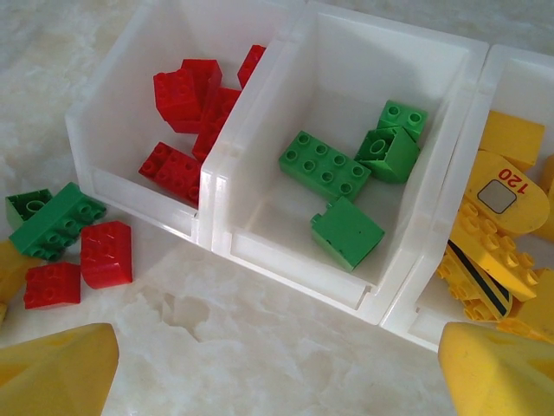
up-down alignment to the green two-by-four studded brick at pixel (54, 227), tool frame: down 0.052 metres
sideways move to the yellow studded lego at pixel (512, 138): right 0.162 metres
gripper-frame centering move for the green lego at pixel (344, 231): right 0.045 metres, down 0.038 metres
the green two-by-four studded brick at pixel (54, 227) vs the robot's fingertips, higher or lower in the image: higher
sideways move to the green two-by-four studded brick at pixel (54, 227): left 0.172 metres
